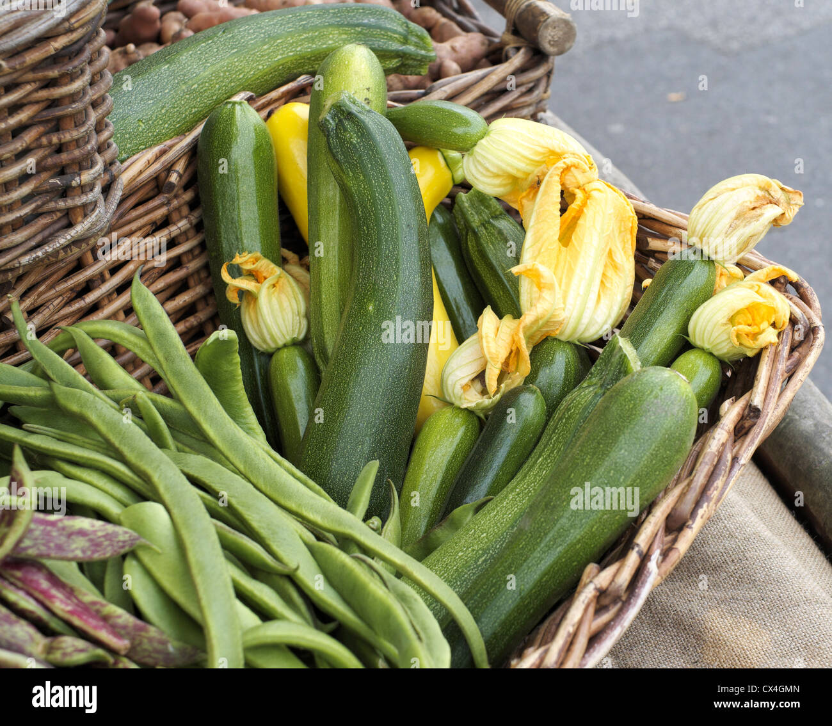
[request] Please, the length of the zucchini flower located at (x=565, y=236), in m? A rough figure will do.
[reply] ~0.13 m.
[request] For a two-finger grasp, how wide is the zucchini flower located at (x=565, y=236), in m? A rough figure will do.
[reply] ~0.06 m.
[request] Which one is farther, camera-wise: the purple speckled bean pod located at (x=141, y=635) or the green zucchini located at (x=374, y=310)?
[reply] The green zucchini.
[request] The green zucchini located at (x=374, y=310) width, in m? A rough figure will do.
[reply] ~0.04 m.
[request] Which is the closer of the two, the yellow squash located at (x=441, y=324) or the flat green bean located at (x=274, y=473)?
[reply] The flat green bean.
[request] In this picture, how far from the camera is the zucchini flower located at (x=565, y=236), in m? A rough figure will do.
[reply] ~0.68 m.
